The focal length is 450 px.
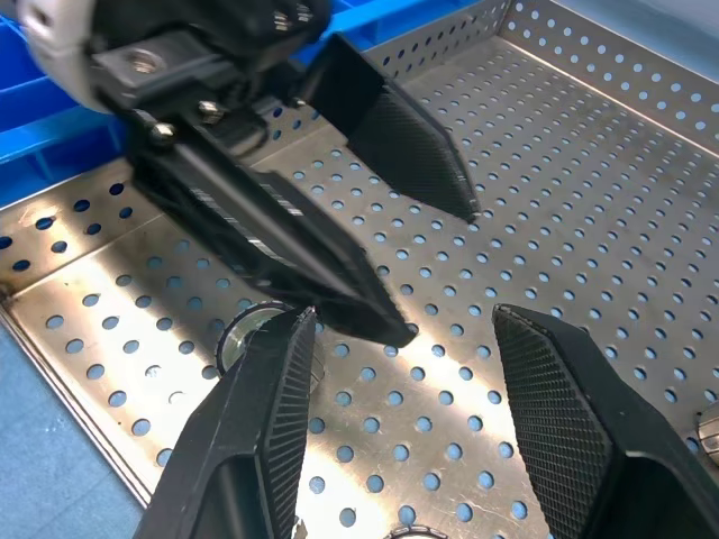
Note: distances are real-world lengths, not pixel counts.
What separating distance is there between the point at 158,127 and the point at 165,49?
0.018 meters

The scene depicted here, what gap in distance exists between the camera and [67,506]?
0.505ft

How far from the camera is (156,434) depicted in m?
0.171

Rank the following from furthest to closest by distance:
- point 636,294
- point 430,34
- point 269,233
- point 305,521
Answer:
point 430,34 → point 636,294 → point 305,521 → point 269,233

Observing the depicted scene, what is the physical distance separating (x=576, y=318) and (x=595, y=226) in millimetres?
77

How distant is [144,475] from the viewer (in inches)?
6.37

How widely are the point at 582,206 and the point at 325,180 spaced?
0.172 m

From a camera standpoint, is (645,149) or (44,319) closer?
(44,319)

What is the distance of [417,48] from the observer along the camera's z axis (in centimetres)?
32.3

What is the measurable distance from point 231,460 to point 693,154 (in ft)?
1.401

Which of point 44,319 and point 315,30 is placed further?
point 44,319

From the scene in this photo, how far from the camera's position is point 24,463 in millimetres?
160

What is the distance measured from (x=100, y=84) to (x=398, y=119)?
8.6 cm

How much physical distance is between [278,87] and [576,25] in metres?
0.339

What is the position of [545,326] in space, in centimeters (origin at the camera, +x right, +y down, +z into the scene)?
(3.6, 1.0, 8.4)

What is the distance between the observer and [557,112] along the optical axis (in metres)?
0.354

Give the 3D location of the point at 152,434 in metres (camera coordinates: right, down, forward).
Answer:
(-0.078, 0.063, 0.171)

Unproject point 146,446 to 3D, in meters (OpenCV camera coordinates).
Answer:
(-0.079, 0.067, 0.168)

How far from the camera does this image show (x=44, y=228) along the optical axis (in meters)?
0.186

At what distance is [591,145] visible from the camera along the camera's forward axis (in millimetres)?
339

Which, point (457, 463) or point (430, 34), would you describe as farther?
point (430, 34)

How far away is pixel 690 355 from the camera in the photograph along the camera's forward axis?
0.792ft

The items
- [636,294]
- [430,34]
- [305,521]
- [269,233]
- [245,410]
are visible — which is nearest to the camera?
[245,410]
